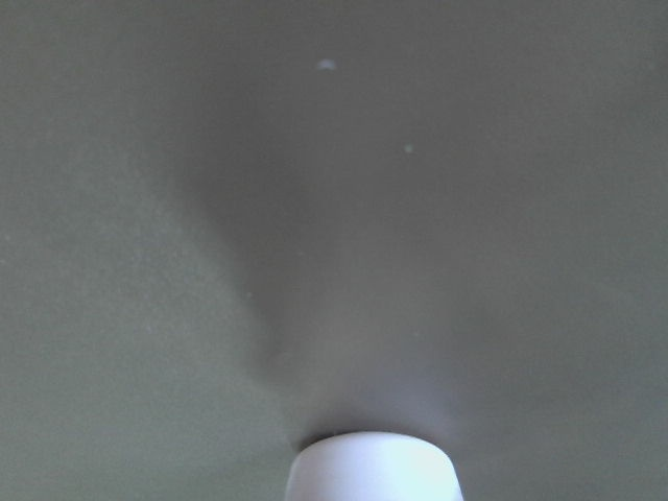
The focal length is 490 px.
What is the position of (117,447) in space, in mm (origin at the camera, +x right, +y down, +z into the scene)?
(-80, 72, 179)

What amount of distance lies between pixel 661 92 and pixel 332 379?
0.341ft

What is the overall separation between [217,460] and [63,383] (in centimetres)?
6.8

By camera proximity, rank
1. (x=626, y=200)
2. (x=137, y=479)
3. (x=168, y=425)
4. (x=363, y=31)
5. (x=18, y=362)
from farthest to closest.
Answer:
(x=137, y=479), (x=168, y=425), (x=18, y=362), (x=626, y=200), (x=363, y=31)

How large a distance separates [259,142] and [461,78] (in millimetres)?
35

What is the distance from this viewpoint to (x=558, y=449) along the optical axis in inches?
6.86

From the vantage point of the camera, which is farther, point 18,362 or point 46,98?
point 18,362

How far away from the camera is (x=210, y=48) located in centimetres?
7.3

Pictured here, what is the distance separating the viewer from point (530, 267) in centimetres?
10.5

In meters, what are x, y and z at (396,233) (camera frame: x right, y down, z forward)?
(0.013, -0.004, 0.099)

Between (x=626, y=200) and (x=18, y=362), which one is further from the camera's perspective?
(x=18, y=362)

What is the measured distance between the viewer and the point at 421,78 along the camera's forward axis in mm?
76

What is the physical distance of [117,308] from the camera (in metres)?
0.118

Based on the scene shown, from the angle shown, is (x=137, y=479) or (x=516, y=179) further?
(x=137, y=479)

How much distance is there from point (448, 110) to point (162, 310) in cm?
8.1

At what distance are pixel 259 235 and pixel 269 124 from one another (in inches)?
1.02

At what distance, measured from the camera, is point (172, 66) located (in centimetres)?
7.5

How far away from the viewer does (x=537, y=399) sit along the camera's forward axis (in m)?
0.147

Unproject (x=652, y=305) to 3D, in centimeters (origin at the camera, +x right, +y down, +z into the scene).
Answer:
(7.5, 1.2, 11.4)

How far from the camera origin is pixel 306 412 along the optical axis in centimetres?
15.7

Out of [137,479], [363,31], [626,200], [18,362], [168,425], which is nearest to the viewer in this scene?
[363,31]

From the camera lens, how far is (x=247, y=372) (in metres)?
0.139

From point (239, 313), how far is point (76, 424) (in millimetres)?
91
